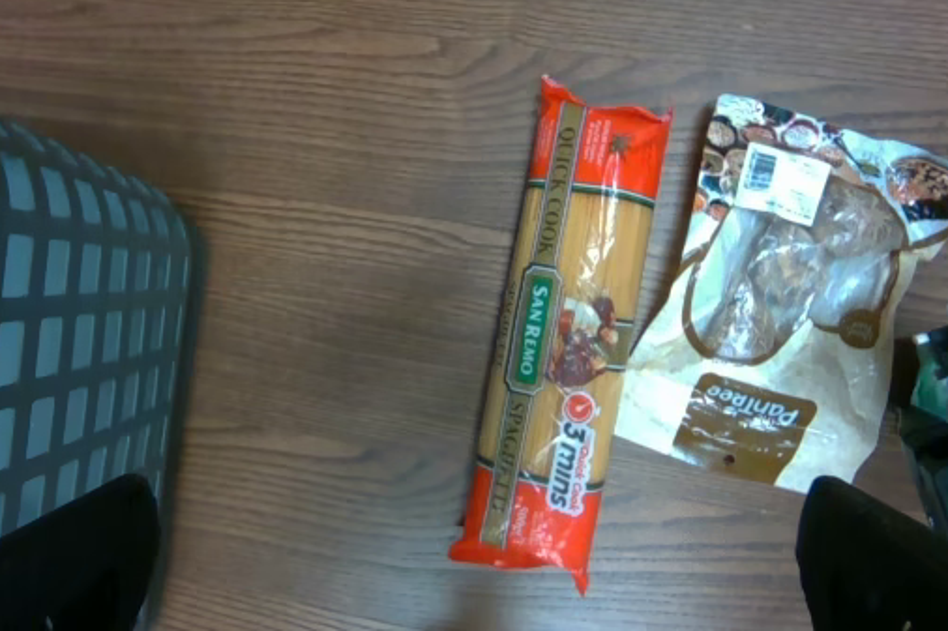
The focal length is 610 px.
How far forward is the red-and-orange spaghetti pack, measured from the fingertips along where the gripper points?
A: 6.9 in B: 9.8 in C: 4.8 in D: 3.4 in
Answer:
B
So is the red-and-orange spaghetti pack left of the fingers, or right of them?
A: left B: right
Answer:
B
